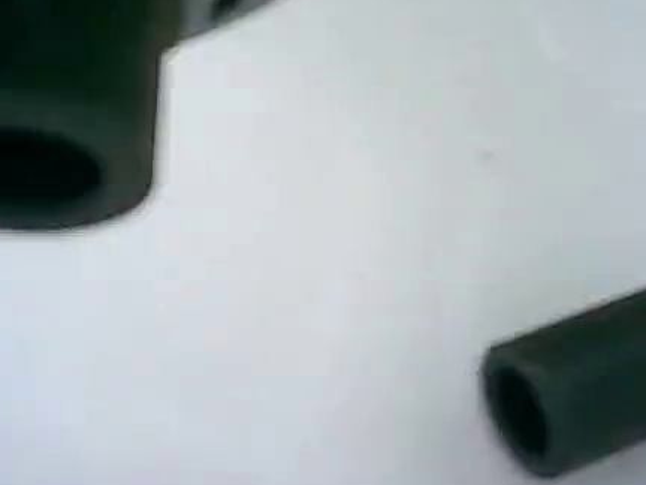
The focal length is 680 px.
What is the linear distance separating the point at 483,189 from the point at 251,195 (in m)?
0.073

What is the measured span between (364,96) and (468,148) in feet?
0.119

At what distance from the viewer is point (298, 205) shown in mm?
219

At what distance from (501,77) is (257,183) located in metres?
0.080

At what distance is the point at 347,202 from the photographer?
0.219 metres

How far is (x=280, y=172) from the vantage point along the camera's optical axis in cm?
21.4

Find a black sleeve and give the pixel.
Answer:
[17,83]

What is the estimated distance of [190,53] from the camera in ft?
0.650

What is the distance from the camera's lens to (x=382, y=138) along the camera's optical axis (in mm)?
209

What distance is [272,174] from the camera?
214 millimetres

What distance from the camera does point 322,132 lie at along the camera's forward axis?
20.8 cm

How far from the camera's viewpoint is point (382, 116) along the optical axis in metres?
0.206

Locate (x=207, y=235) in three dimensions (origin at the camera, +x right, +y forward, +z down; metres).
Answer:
(-0.039, 0.224, -0.002)

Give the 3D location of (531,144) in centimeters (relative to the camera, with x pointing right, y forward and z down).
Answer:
(6.3, 20.9, -3.0)

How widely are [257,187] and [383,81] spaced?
2.03 inches
